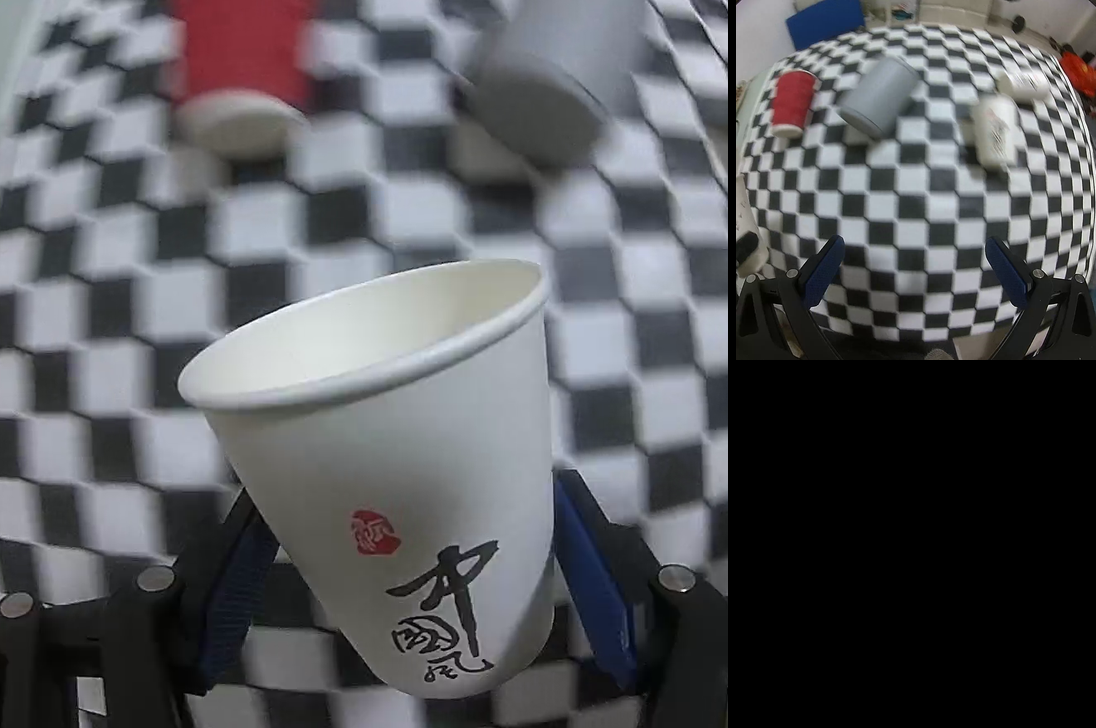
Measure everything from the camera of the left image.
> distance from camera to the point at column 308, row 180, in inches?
The point at column 308, row 180 sits about 10.8 in away.
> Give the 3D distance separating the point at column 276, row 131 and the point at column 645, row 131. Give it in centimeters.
23.2 cm
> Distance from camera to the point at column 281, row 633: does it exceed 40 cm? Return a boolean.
false
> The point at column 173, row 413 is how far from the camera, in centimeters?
Approximately 26.5 cm.
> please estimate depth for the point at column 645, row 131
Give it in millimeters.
It's about 268 mm away.
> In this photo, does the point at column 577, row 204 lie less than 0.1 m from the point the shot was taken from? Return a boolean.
false
